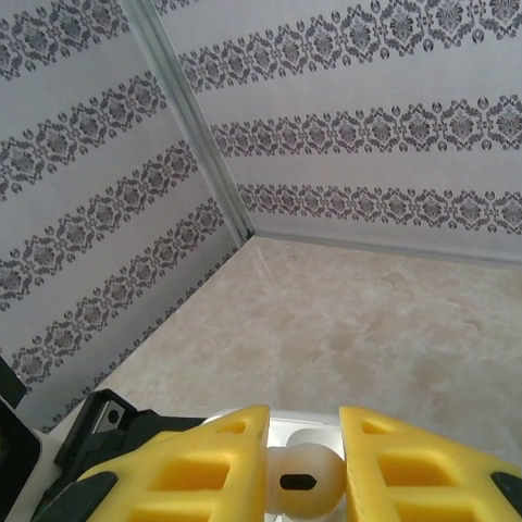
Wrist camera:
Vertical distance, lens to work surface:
17 inches.
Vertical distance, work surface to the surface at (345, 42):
13 inches.
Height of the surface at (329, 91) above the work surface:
11 inches.
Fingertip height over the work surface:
14 inches.
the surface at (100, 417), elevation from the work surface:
12 inches.
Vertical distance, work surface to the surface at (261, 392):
0 inches.
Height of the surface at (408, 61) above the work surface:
12 inches.
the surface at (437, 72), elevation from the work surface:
11 inches.
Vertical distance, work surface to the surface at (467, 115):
9 inches.
